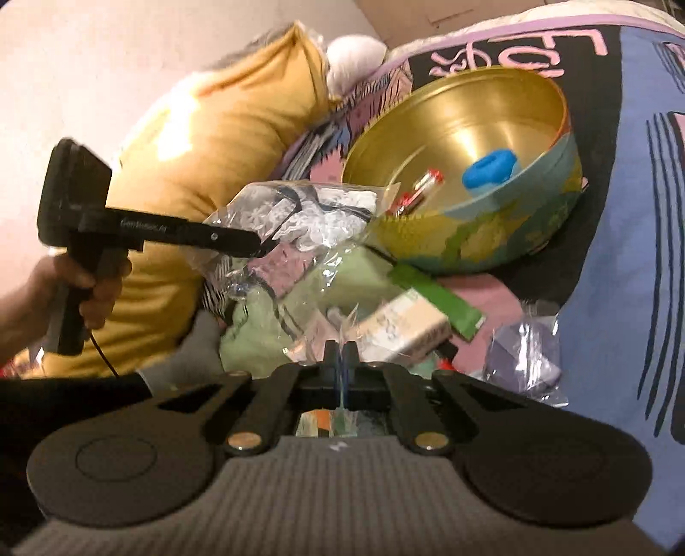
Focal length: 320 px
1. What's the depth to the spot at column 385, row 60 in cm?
82.5
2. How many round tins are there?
There is one round tin.
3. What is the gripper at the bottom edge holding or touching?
Its tips are closed by the pile of small packets, but it isn't clear whether they are holding one.
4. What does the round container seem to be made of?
Painted metal, gold-coloured inside.
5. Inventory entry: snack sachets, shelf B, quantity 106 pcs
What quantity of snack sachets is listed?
The listed quantity is 106 pcs.
